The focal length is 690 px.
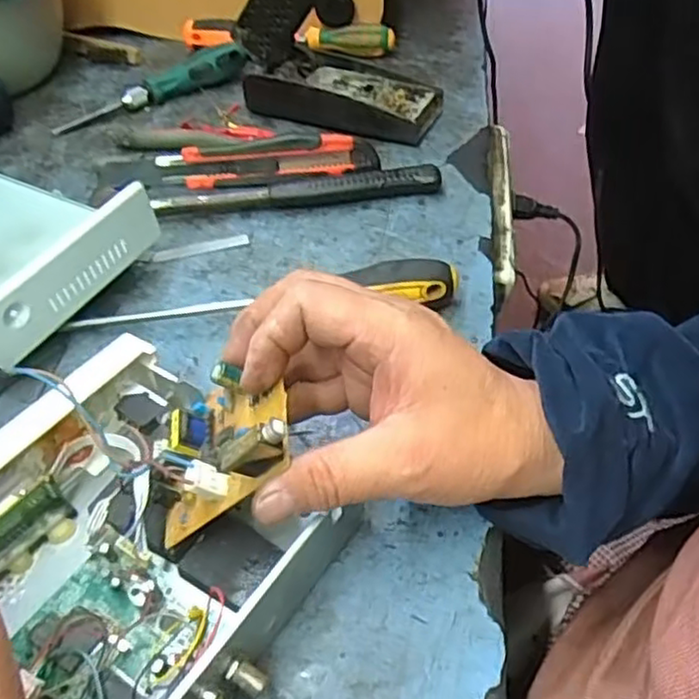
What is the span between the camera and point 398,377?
0.28 meters

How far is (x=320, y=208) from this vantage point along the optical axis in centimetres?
51.2

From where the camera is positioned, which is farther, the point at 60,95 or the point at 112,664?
the point at 60,95

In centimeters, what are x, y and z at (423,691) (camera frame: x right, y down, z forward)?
(3.0, 13.9, 28.2)

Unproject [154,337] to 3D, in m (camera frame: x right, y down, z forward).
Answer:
(-0.117, -0.007, 0.424)

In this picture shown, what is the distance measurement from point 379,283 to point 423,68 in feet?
1.20

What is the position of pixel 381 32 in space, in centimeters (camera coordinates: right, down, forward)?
(3.2, -31.2, 67.5)

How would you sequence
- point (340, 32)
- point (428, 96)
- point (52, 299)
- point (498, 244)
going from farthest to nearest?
point (340, 32) → point (428, 96) → point (498, 244) → point (52, 299)

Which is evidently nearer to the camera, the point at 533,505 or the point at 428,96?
the point at 533,505

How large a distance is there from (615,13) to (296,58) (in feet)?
3.07

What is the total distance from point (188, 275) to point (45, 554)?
20.2cm

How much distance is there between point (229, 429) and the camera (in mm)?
308

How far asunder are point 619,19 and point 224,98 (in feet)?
3.17

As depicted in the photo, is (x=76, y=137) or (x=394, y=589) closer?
(x=394, y=589)

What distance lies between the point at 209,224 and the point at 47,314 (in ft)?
0.49

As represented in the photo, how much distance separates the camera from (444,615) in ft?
0.99

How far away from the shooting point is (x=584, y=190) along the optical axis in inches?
84.68

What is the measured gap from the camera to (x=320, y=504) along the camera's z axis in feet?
0.90

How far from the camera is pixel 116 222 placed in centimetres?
41.0

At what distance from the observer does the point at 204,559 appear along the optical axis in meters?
0.31

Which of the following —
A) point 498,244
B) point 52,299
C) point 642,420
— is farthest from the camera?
point 498,244

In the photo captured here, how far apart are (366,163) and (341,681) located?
1.201 feet

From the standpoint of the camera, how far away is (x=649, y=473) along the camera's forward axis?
300 millimetres
